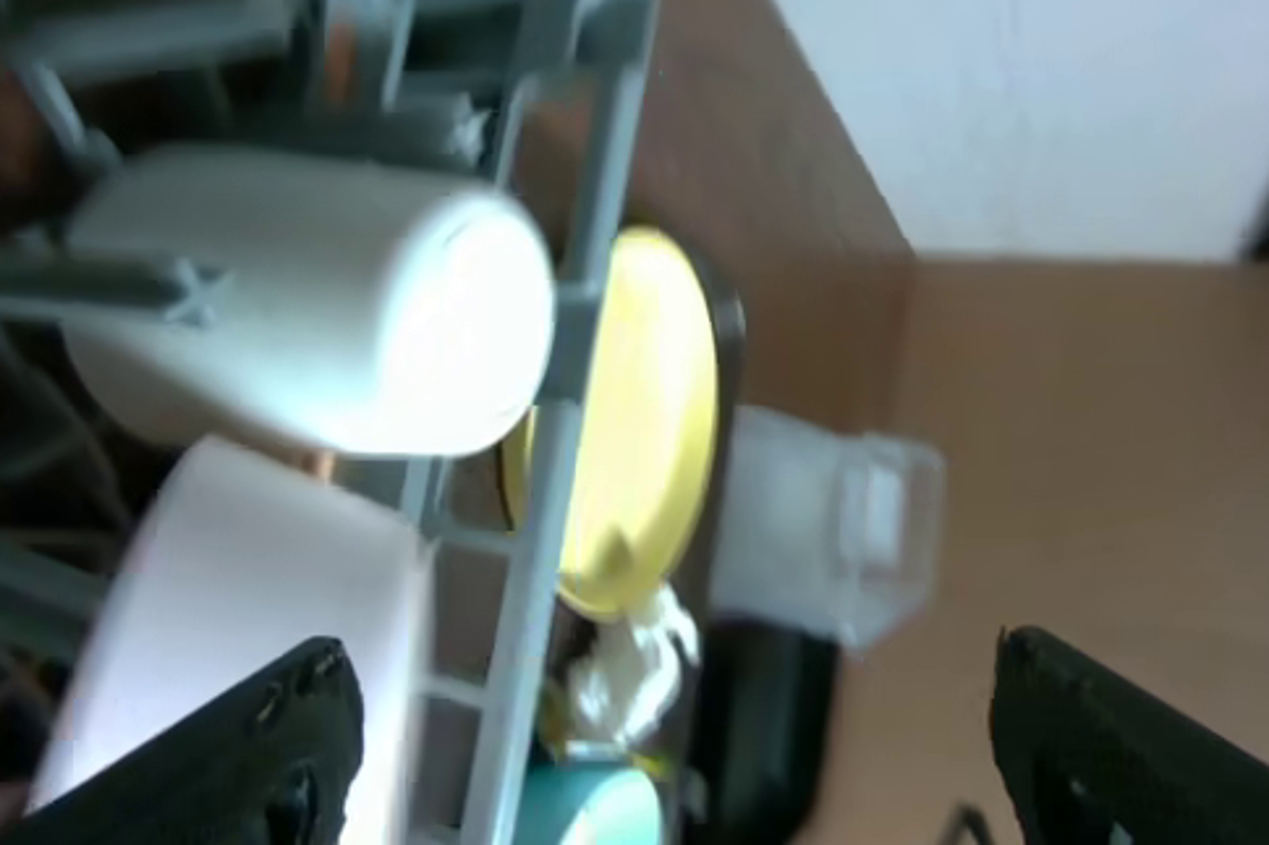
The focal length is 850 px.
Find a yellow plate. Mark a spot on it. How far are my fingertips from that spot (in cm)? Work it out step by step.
Where the fingertips would meet: at (657, 677), depth: about 9.5 cm
Yellow plate: at (650, 409), depth: about 46.9 cm
Forward = object depth - fingertip depth = 46.9 - 9.5 = 37.4 cm
Right of the fingertips: about -0.8 cm
Down from the fingertips: about -1.6 cm
Straight-line distance = sqrt(forward^2 + right^2 + down^2) = sqrt(37.4^2 + (-0.8)^2 + (-1.6)^2) = 37.4 cm
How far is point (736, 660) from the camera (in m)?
0.595
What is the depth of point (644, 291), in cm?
44.9
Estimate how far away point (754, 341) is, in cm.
61.8
